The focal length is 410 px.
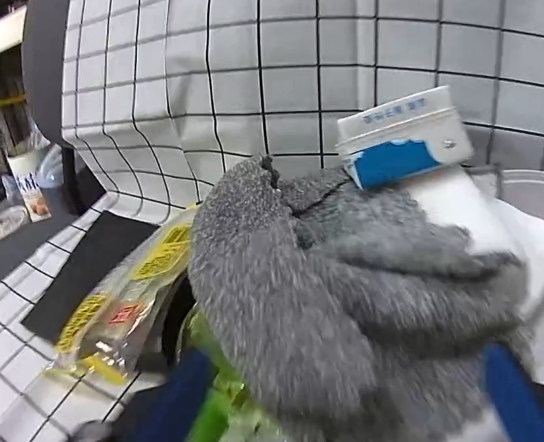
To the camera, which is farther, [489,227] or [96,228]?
[96,228]

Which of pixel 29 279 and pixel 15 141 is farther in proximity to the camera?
pixel 15 141

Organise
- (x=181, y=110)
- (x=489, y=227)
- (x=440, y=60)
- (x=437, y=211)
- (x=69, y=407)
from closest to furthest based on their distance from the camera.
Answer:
(x=489, y=227)
(x=437, y=211)
(x=69, y=407)
(x=440, y=60)
(x=181, y=110)

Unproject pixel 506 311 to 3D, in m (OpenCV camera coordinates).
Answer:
(0.090, 0.035, 0.135)

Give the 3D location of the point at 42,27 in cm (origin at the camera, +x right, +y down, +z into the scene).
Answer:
(-30.5, -24.5, 41.7)

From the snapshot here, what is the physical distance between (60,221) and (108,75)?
202mm

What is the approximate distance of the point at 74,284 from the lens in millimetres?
338

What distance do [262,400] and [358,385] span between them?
0.156 ft

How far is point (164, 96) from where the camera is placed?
1.166ft

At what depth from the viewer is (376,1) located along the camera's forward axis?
26.3 cm

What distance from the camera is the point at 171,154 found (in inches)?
15.93

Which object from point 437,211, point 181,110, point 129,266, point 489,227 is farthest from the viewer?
point 181,110

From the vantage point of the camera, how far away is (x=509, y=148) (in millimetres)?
272

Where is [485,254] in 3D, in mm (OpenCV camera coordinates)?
(79, 12, 136)

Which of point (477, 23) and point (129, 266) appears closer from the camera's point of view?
point (477, 23)

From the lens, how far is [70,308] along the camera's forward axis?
1.028 ft

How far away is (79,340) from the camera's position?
248 millimetres

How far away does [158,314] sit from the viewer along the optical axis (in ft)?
0.760

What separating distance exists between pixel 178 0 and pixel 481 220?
313mm

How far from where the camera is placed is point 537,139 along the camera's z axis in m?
0.258

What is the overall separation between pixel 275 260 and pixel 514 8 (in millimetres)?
252

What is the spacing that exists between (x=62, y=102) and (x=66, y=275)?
0.666 ft
